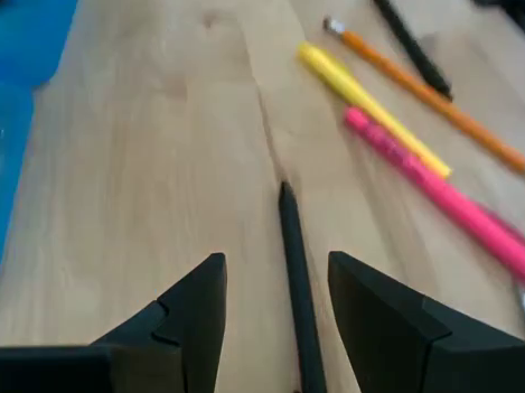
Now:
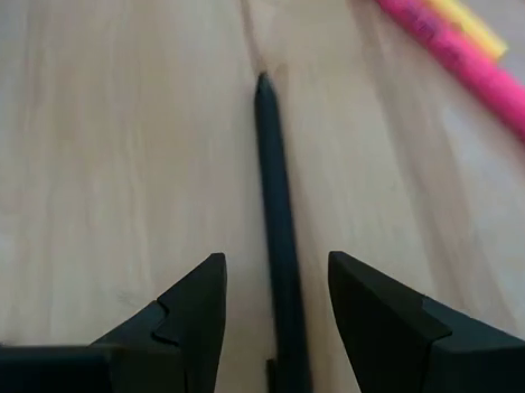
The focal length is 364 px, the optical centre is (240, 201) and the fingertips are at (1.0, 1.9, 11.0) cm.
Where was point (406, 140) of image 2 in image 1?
[389, 232]
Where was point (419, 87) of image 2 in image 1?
[394, 195]
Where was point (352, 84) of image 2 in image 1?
[348, 192]
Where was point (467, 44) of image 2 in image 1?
[424, 167]
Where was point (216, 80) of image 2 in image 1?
[250, 184]
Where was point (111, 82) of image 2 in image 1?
[173, 182]
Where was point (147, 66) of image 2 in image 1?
[199, 172]
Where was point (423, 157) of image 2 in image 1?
[402, 245]
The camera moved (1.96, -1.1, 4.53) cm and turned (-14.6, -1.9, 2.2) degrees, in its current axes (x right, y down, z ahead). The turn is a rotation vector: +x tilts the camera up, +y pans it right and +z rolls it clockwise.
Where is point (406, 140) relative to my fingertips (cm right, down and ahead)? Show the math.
In image 1: (389, 232)
Lens distortion: small
Corrected for the turn = (389, 232) rotated by (14.6, 1.9, -2.2) degrees = (405, 132)
Parallax in y = 132 − 140 = -8 px, too small to triangulate
Estimated depth ≈ 13.0 cm
Right of the camera = (x − centre x) × depth ÷ focal length = (406 − 240) × 13.0 ÷ 364 = 5.9 cm
Down from the camera = (y − centre y) × depth ÷ focal length = (140 − 201) × 13.0 ÷ 364 = -2.2 cm
From the fingertips = (right, down, depth) − fingertips = (5.9, -2.2, 13.0) − (1.0, 1.9, 11.0) = (4.9, -4.1, 2.0) cm
If I closed now, would that point be between the fingertips? no
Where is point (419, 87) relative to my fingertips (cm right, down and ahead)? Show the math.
In image 1: (394, 195)
Lens distortion: small
Corrected for the turn = (394, 195) rotated by (14.6, 1.9, -2.2) degrees = (413, 92)
Parallax in x = 413 − 419 = -6 px, too small to triangulate
Estimated depth ≈ 13.7 cm
Right of the camera = (x − centre x) × depth ÷ focal length = (419 − 240) × 13.7 ÷ 364 = 6.7 cm
Down from the camera = (y − centre y) × depth ÷ focal length = (87 − 201) × 13.7 ÷ 364 = -4.3 cm
From the fingertips = (right, down, depth) − fingertips = (6.7, -4.3, 13.7) − (1.0, 1.9, 11.0) = (5.7, -6.2, 2.7) cm
If I closed now, would that point be between the fingertips? no
